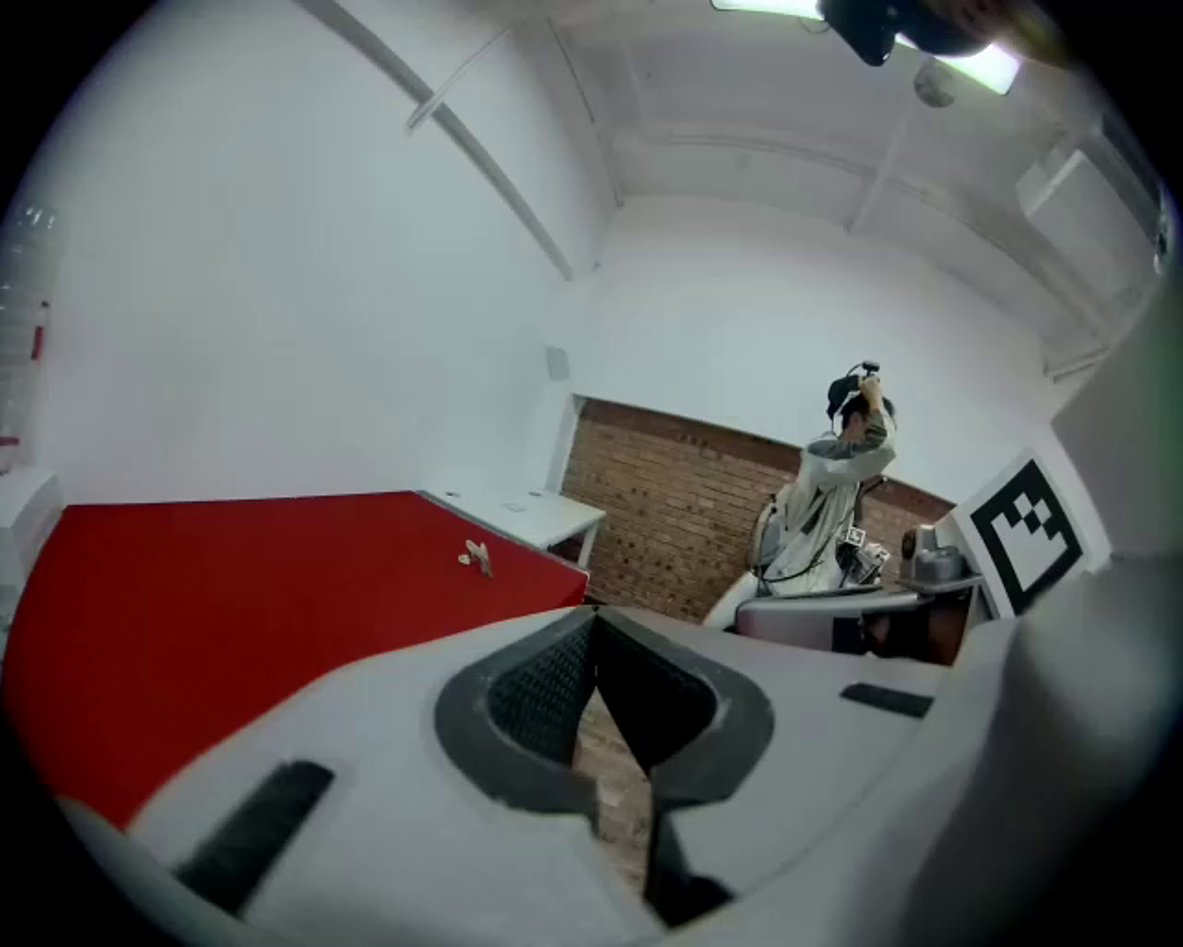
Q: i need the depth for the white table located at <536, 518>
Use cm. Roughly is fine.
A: Approx. 120 centimeters
